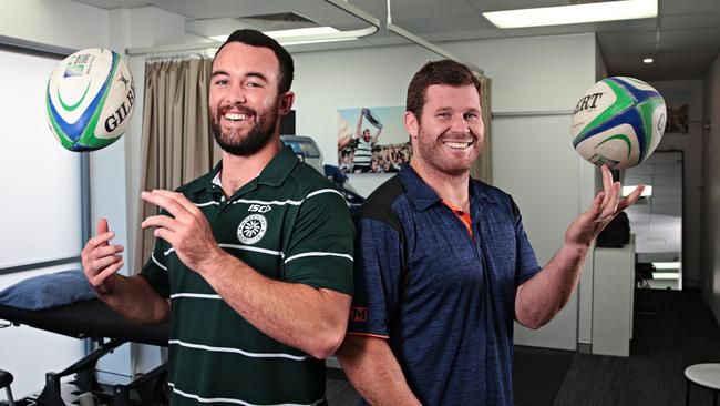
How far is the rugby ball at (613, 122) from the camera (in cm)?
175.8
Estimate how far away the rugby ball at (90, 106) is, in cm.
193.6
